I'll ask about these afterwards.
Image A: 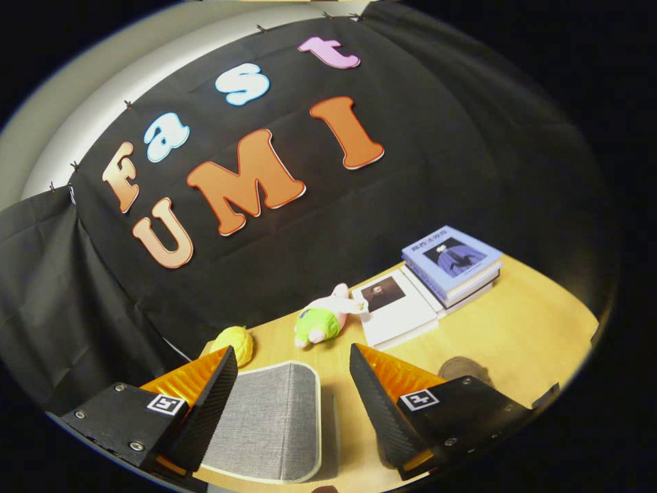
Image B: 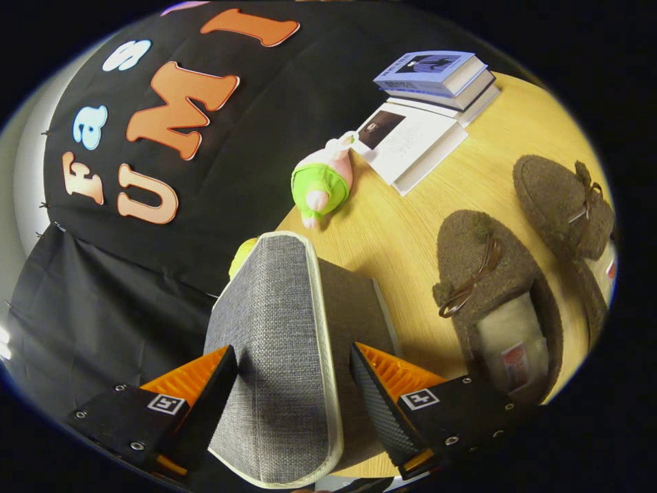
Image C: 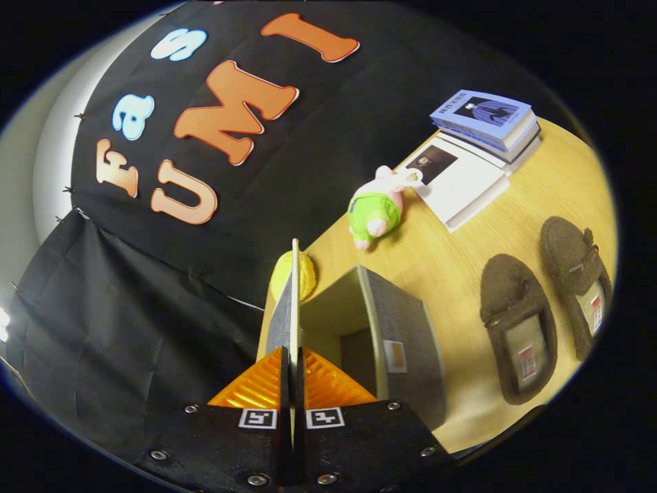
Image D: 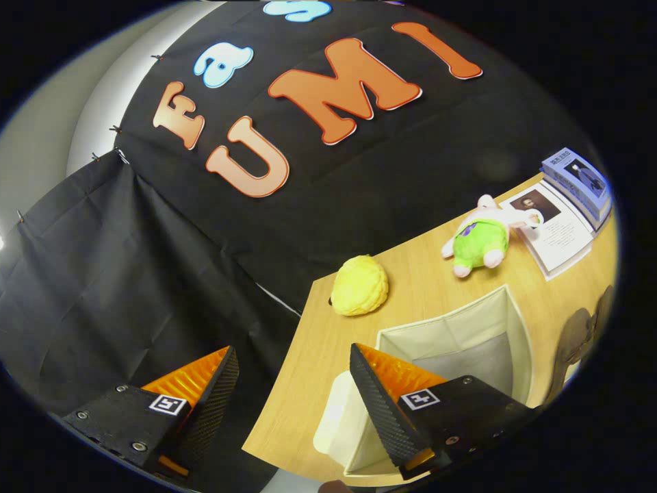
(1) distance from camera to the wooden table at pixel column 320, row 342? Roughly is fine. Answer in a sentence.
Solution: The camera is 0.61 meters from the wooden table at pixel column 320, row 342.
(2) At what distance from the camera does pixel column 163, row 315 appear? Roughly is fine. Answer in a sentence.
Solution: The camera is 0.70 meters from pixel column 163, row 315.
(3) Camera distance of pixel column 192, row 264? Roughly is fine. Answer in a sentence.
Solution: I'd say 0.88 meters.
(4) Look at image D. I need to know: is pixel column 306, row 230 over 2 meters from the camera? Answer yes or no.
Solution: no
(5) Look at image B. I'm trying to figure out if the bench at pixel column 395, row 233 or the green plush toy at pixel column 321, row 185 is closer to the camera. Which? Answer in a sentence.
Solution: The bench sits closer.
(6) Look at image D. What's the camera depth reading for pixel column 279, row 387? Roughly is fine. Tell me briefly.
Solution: Approximately 0.55 meters.
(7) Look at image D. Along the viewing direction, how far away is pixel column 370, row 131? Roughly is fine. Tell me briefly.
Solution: 0.57 meters or so.
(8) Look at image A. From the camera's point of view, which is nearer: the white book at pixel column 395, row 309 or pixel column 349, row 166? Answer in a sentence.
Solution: It's the white book at pixel column 395, row 309.
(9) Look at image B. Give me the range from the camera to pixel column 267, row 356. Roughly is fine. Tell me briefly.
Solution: Close to 0.12 meters.
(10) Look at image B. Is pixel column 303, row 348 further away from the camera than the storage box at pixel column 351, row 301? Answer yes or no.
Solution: no
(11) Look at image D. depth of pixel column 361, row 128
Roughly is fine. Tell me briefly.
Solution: Around 0.57 meters.
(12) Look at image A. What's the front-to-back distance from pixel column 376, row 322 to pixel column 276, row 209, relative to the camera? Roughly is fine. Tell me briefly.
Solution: Approximately 0.27 meters.
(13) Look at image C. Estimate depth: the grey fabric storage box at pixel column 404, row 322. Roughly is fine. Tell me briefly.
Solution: Maybe 0.24 meters.
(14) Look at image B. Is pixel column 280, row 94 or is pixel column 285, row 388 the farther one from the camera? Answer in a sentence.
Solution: Pixel column 280, row 94 is the farther one.
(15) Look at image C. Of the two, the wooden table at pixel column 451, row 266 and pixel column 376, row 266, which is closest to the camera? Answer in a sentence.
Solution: The wooden table at pixel column 451, row 266 is closer to the camera.
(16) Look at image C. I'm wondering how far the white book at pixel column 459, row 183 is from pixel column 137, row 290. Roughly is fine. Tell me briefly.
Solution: About 1.32 meters, straight-line.
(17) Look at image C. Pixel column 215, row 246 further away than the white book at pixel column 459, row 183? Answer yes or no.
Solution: yes
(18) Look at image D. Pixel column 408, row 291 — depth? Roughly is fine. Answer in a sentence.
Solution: Its depth is about 0.54 meters.
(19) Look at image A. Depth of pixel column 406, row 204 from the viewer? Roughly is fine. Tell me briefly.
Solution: 0.78 meters or so.
